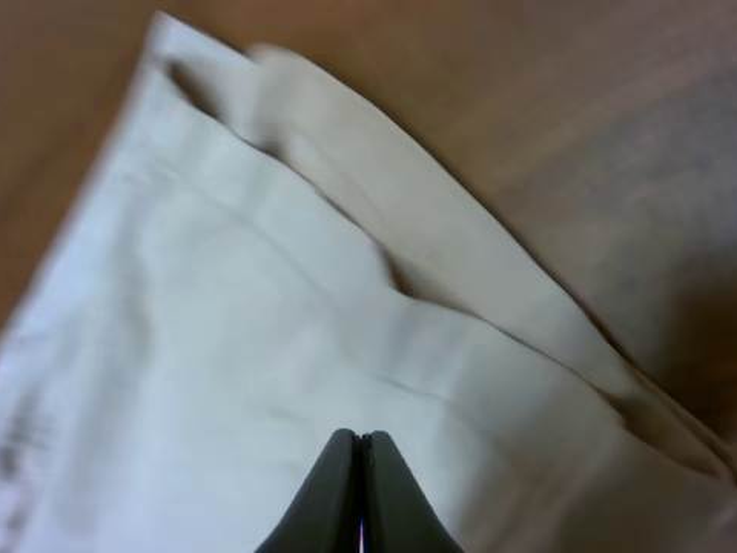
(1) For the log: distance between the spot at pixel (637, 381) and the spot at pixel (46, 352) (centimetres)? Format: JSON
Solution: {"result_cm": 28.1}
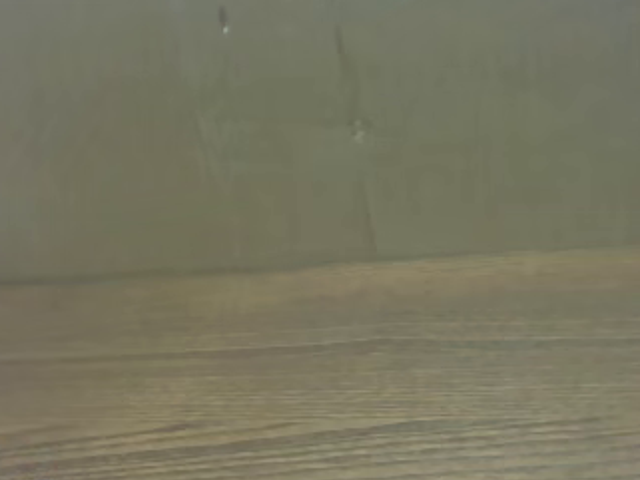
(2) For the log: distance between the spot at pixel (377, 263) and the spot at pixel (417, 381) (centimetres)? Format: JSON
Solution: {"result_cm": 21.1}
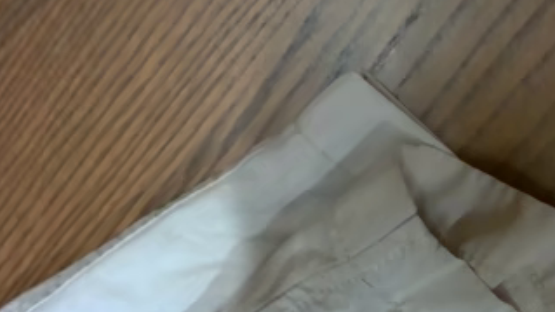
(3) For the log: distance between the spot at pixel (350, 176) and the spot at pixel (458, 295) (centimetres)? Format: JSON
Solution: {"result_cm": 5.6}
